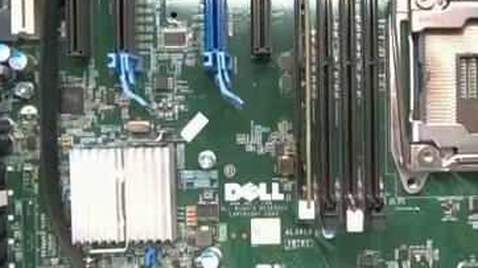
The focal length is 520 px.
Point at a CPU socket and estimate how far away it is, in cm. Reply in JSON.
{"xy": [472, 45], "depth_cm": 23.4}
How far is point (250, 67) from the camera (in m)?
0.236
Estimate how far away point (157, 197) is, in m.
0.227
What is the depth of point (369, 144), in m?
0.232
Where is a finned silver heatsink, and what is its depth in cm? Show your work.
Pixel: (122, 186)
Opposite edges: (70, 197), (173, 194)
Apparent size = √((173 − 70)² + (197 − 194)²) = 103 px
Real size ≈ 4.5 cm
Distance = focal length × real size / apparent size = 520 × 4.5 / 103 = 22.7 cm
